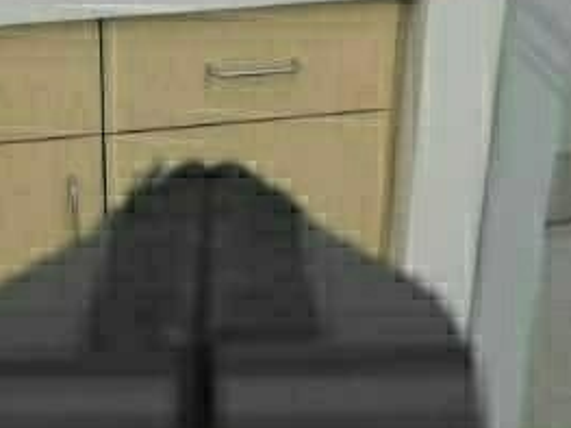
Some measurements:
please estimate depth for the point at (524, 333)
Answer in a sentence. Looking through the camera, the point at (524, 333) is about 172 centimeters away.
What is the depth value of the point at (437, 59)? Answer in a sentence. The picture puts the point at (437, 59) at a depth of 153 centimeters.
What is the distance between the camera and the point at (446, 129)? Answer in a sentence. Relative to the camera, the point at (446, 129) sits at a depth of 158 centimeters.
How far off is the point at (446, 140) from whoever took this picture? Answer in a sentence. Along the camera's viewing axis, the point at (446, 140) is 159 centimeters out.
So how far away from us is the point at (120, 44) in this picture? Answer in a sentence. Relative to the camera, the point at (120, 44) sits at a depth of 148 centimeters.
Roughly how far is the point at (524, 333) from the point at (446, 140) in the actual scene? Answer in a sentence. The point at (446, 140) lies at a distance from the point at (524, 333) of about 29 centimeters.
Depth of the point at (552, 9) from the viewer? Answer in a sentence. The point at (552, 9) appears at a camera distance of 149 centimeters.
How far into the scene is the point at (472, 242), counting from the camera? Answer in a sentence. The picture puts the point at (472, 242) at a depth of 167 centimeters.
